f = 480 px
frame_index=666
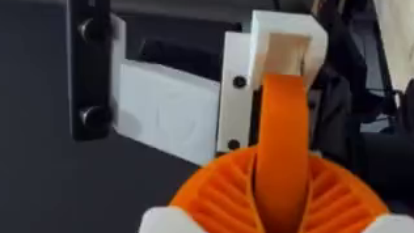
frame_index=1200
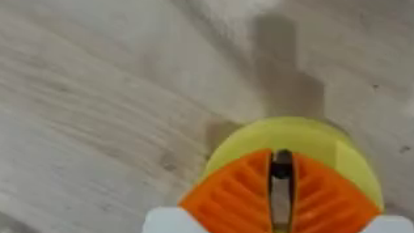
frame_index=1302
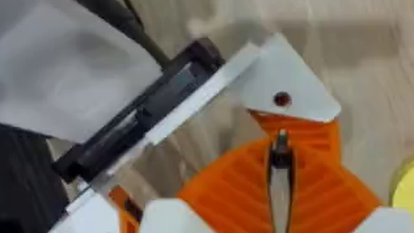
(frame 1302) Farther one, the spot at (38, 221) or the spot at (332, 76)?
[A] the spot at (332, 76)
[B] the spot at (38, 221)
B
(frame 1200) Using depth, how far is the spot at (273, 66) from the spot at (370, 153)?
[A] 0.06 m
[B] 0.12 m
A
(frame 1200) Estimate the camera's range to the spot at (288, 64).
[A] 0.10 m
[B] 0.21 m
B
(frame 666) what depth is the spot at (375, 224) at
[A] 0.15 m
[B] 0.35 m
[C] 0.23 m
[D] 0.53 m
A
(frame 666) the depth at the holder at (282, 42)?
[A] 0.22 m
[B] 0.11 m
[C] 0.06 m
A
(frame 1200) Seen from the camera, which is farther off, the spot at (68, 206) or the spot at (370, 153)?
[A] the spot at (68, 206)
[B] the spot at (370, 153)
A
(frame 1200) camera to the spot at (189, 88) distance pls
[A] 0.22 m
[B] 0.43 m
A
